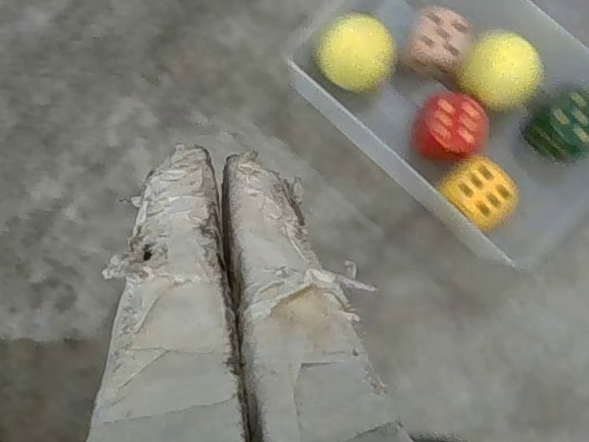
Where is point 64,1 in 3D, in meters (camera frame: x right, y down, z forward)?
(-0.224, -0.216, 0.607)

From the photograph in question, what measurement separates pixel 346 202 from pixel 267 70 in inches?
5.68

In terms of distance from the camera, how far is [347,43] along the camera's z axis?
0.567 meters

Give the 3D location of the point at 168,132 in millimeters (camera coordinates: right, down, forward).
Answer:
(-119, -84, 607)

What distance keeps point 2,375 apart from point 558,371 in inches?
19.66

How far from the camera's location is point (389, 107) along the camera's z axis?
2.066 feet

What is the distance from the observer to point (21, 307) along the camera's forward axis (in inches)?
22.70

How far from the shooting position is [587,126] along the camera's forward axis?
59.3cm

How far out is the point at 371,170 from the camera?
0.627 meters

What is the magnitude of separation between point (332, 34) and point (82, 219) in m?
0.278

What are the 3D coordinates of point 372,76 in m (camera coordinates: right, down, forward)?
(0.064, -0.124, 0.581)

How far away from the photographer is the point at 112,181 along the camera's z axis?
59.7cm

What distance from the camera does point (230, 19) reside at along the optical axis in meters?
0.624

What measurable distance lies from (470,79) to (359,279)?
19.7cm

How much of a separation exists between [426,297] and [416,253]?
0.131 feet

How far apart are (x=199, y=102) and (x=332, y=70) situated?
0.126m

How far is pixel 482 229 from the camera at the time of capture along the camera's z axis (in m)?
0.588

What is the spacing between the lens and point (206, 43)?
0.619 meters
